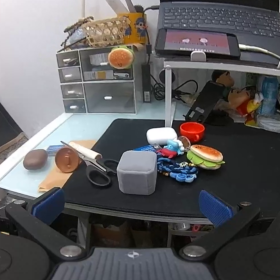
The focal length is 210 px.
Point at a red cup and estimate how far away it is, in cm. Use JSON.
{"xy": [192, 130], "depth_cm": 40.4}
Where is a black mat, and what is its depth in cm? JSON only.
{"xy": [235, 175], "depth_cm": 30.2}
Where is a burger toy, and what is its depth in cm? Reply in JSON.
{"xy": [206, 157], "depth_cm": 29.5}
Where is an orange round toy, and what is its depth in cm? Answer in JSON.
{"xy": [67, 159], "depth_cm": 34.5}
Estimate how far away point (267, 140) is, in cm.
38.0
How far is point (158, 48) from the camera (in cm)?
37.4
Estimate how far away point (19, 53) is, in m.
0.718
